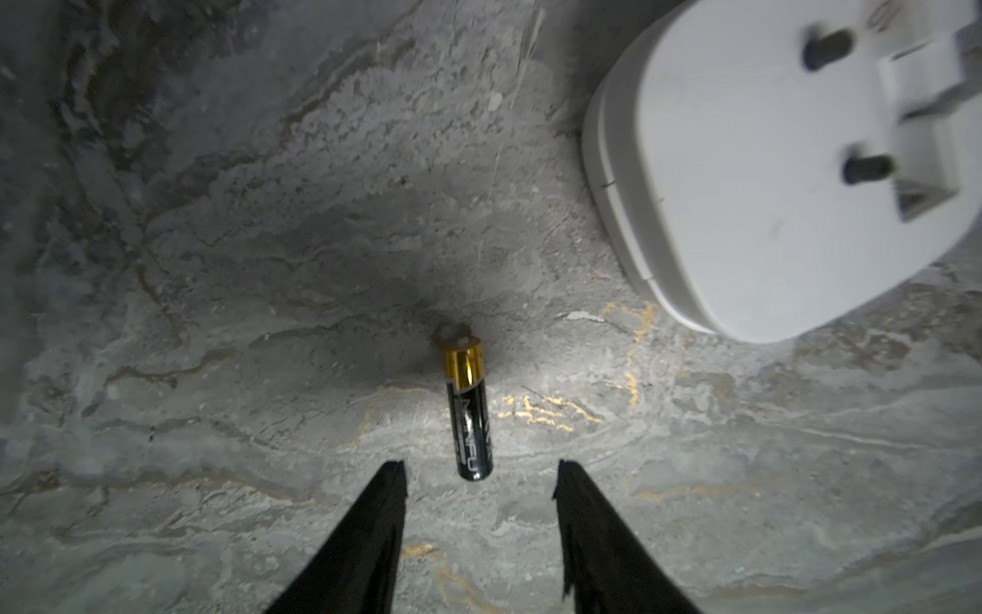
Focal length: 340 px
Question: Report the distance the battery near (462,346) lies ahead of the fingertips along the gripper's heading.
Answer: 0.04 m

